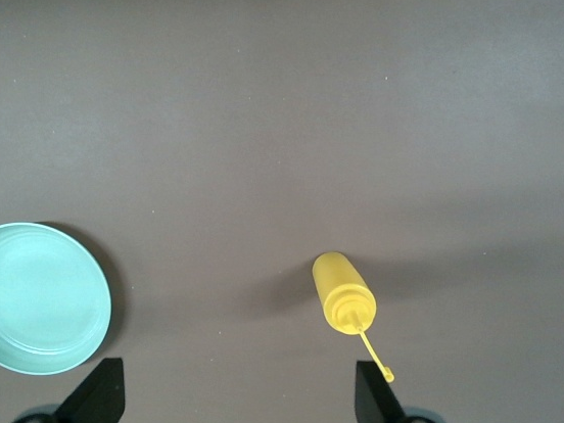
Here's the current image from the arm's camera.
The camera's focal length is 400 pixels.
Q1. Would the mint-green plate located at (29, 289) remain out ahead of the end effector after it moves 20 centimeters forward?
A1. yes

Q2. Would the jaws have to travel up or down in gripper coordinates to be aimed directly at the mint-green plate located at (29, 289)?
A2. down

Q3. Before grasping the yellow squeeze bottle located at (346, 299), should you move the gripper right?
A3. yes

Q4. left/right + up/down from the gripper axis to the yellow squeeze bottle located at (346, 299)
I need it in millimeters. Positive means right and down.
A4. (81, 28)

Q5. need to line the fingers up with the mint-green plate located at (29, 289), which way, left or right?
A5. left

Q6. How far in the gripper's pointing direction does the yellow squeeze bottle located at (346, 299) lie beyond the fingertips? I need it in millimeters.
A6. 183

